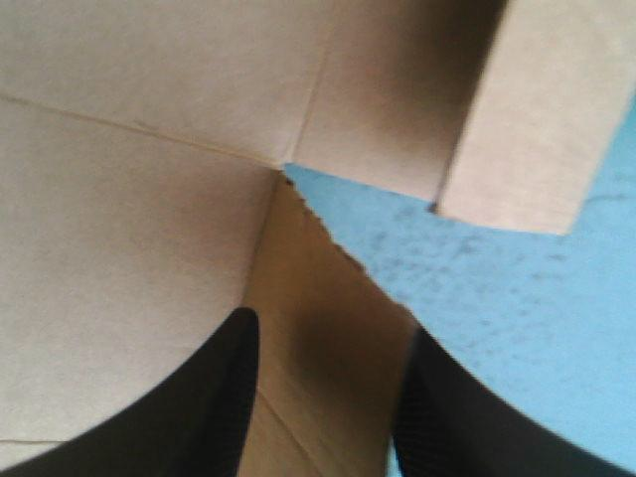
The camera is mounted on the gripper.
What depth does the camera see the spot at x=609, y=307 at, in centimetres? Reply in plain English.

Approximately 22.8 cm.

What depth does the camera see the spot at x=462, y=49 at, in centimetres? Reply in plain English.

Approximately 16.4 cm.

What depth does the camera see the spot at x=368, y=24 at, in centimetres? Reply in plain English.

Approximately 15.0 cm.

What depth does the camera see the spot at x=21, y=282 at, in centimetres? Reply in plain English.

Approximately 13.9 cm.

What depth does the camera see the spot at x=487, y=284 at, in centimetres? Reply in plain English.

Approximately 20.0 cm.

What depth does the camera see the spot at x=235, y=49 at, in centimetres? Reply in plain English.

Approximately 14.0 cm.

